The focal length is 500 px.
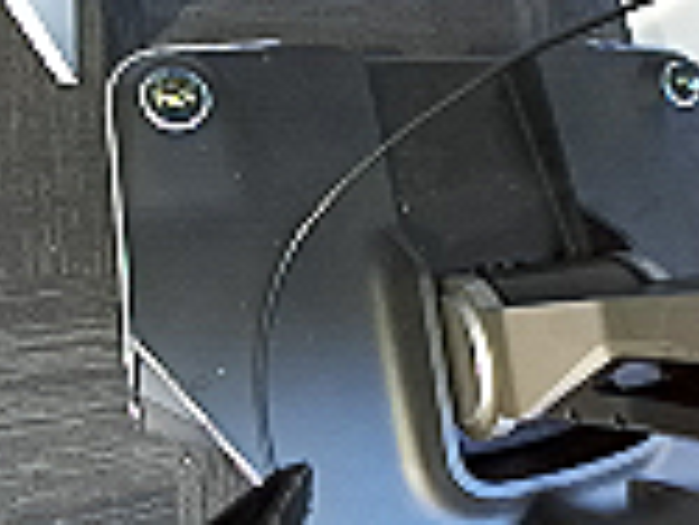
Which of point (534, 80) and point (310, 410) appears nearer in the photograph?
point (310, 410)

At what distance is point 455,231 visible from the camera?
487 millimetres

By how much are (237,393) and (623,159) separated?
18.06 inches

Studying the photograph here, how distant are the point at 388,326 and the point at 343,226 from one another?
9.5 centimetres

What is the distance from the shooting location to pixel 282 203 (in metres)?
0.428

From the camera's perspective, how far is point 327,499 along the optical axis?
37.6 centimetres

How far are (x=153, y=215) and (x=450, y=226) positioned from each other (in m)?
0.266

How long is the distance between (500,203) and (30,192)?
1.878ft

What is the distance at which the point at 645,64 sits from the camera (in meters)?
0.567

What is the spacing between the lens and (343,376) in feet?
1.310

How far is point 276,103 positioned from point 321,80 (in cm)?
5.0

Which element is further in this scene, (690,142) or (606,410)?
(690,142)

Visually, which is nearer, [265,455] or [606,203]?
[265,455]

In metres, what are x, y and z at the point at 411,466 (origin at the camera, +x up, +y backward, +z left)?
(-0.161, -0.388, -0.049)

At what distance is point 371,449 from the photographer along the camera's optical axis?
1.276ft

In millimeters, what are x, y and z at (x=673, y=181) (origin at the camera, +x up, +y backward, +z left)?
(90, -537, -358)

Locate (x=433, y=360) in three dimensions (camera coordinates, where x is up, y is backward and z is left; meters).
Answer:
(-0.076, -0.384, -0.065)

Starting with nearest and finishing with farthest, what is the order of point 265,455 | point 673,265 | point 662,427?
point 662,427 → point 265,455 → point 673,265

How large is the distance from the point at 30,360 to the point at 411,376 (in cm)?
50.1

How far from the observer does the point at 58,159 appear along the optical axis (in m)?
0.661

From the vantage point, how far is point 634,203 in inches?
20.32

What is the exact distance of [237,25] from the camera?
73.6cm

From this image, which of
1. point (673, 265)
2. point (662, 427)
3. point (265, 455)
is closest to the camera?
point (662, 427)
